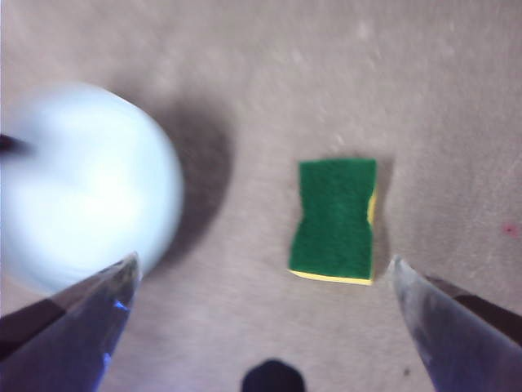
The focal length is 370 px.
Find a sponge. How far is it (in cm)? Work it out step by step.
Pixel: (334, 219)
Endpoints: (330, 279), (336, 158)
Apparent size = √((336 - 330)² + (279 - 158)²) = 121 px
Physical size ≈ 10.2 cm
Depth = focal length · physical size / apparent size = 370 · 10.2 / 121 = 31.2 cm
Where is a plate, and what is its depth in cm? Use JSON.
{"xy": [82, 184], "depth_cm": 40.1}
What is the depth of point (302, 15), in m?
0.419
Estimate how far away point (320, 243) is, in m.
0.295
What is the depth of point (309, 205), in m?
0.310
